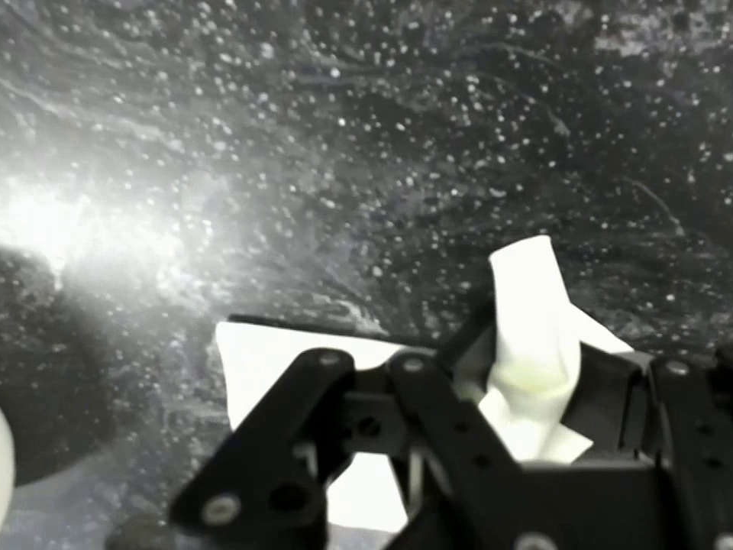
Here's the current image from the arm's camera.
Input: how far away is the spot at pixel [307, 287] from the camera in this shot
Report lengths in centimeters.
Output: About 17 centimeters
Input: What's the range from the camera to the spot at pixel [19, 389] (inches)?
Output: About 8 inches
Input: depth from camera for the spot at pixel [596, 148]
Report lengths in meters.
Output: About 0.14 meters
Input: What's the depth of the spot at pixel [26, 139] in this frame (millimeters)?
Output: About 168 millimeters
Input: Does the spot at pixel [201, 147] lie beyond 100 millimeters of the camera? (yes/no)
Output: Yes
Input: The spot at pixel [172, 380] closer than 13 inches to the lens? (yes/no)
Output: Yes
